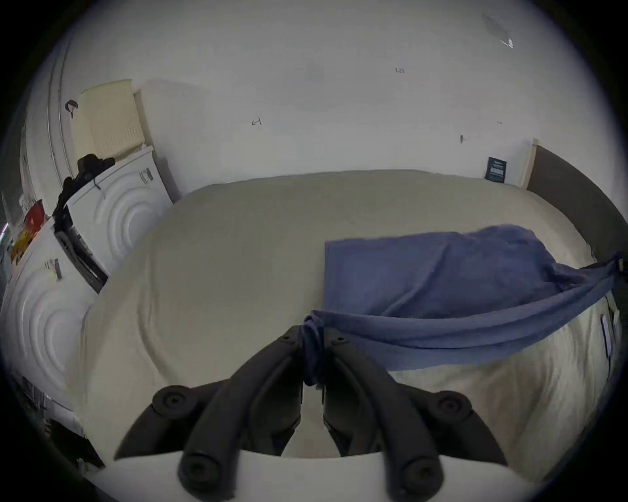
The estimated depth of the surface at 223,174 from the camera is 876 mm.
From the look of it, the surface at 449,143 is 643 mm from the camera.
From where the picture was taken, the surface at 241,250 is about 395 mm away.
Comparing the surface at 204,257 and the surface at 324,139, the smaller distance from the camera belongs to the surface at 204,257.
Measured in 3D, the distance from the surface at 303,107 to the surface at 223,174 is 543 mm.
Of the two, the surface at 424,226 and the surface at 303,107, the farther is the surface at 303,107.
The distance separating the surface at 204,257 and the surface at 241,250 is roughly 99 mm.
As the crow flies, the surface at 449,143 to the surface at 324,139 is 616 mm.
